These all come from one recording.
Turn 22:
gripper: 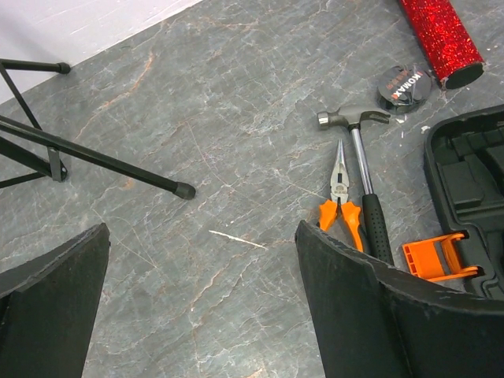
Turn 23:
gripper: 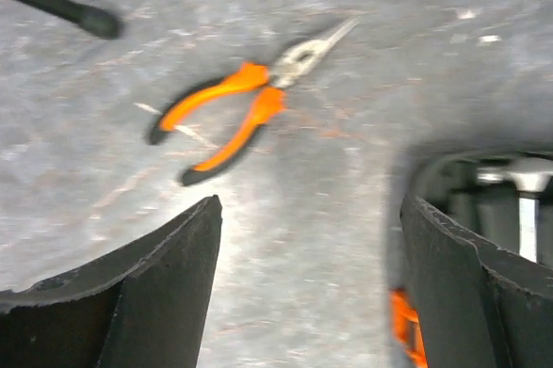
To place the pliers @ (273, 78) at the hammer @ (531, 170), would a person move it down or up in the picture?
down
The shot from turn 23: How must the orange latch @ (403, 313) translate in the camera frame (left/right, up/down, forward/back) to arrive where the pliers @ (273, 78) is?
92mm to the left, 167mm up, 23mm back
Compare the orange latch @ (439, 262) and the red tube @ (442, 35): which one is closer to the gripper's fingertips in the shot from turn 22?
the orange latch
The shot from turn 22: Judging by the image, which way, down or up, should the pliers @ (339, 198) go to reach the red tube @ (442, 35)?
up
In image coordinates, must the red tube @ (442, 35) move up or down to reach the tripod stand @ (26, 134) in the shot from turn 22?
down
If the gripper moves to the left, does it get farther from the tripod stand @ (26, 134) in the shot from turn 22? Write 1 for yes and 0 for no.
0
